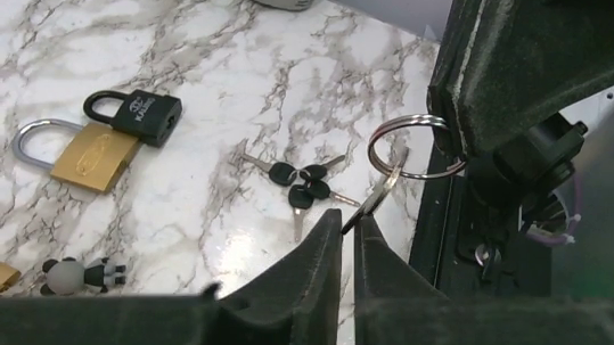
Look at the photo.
Length of the black padlock seen at (148, 115) (longest side)?
1: 91 mm
2: 59 mm
1
What is the maximum extent of the brass padlock seen at (99, 152)?
1: 161 mm
2: 110 mm
3: 75 mm
2
